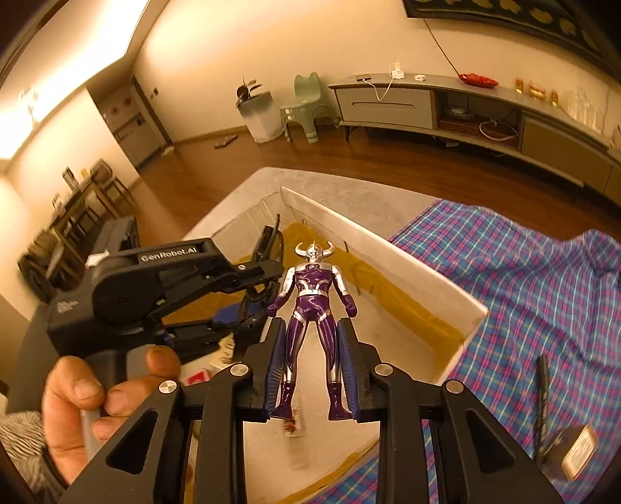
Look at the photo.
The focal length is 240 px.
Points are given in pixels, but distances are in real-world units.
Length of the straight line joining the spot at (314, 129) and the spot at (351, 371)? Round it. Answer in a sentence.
Measured in 3D, the distance from the spot at (314, 129) to the spot at (351, 371) is 1.9 metres.

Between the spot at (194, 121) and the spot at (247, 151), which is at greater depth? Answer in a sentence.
Comparing the spot at (247, 151) and the spot at (194, 121), the more distant object is the spot at (194, 121).

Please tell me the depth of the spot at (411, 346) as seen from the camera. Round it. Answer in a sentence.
The distance between the lens and the spot at (411, 346) is 0.2 metres.

